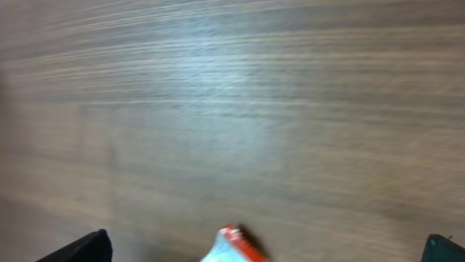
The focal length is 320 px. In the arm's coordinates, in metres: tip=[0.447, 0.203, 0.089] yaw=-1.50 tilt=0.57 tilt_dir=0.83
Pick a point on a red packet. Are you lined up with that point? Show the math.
Red packet: at (235, 260)
Spot straight below the gripper: (336, 187)
Gap right in the picture ≈ -0.061 m
Gap up in the picture ≈ -0.050 m
Picture right, in the arm's axes = (cos(yaw), sin(yaw)) = (cos(-1.50), sin(-1.50)) = (0.071, -0.997)
Picture up, in the arm's axes = (-sin(yaw), cos(yaw)) = (0.997, 0.071)
Move = gap right × picture right + gap up × picture up = -0.061 × (0.071, -0.997) + (-0.050) × (0.997, 0.071) = (-0.054, 0.057) m
Target = tip + move = (0.447, 0.203) + (-0.054, 0.057) = (0.393, 0.260) m
Distance to move = √((-0.054)² + 0.057²) = 0.079 m
Lined up (within 0.02 m)? 0.079 ≥ 0.02, so no
